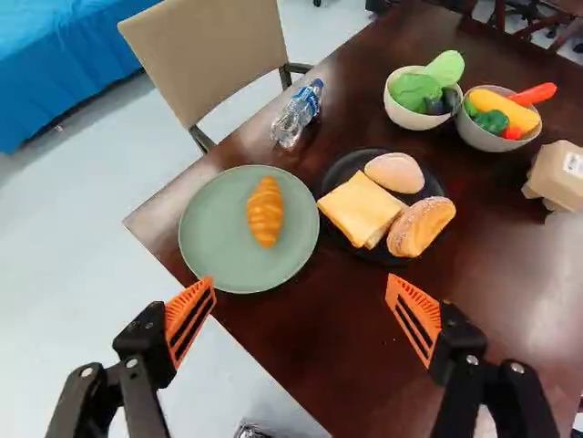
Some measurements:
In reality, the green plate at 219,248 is twenty-five centimetres wide.
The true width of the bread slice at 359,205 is twelve centimetres.
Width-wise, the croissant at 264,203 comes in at six centimetres.
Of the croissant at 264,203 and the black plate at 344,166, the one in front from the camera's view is the croissant.
